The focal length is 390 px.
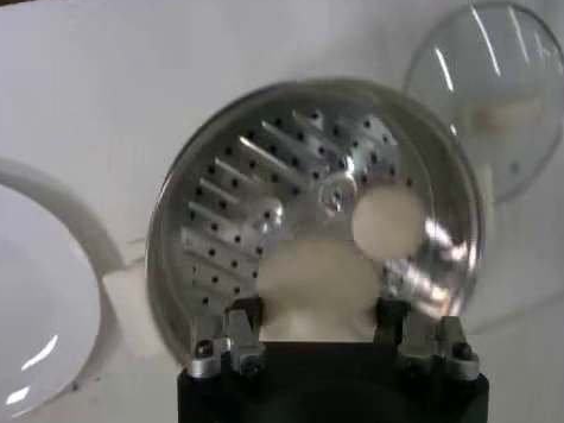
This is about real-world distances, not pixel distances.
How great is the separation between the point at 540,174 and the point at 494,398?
1.144 feet

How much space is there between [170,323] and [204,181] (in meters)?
0.13

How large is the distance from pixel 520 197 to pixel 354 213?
376 millimetres

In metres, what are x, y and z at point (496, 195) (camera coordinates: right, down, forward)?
(0.330, -0.024, 0.578)

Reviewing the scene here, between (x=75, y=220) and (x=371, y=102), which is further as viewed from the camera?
(x=75, y=220)

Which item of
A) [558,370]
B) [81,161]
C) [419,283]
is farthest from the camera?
[558,370]

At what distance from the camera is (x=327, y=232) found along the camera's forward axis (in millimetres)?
389

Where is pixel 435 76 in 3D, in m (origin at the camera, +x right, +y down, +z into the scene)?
(0.213, -0.187, 0.528)

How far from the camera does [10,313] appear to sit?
1.602 feet

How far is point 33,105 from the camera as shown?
0.44 metres

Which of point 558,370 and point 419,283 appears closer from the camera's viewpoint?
point 419,283

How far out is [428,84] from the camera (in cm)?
52.8

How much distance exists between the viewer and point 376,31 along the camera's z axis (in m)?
0.50

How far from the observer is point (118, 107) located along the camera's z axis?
0.46 metres

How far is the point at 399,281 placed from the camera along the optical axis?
415 mm

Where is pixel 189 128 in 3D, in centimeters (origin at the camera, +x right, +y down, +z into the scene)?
(-11.2, -10.1, 48.1)

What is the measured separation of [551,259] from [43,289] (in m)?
0.78

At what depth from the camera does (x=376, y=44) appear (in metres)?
0.50

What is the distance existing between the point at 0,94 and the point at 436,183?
1.554ft

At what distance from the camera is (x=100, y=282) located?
500mm

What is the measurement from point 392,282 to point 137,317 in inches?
10.01

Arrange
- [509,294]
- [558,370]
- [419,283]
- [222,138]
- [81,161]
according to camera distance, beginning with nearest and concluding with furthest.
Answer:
[222,138]
[419,283]
[81,161]
[558,370]
[509,294]
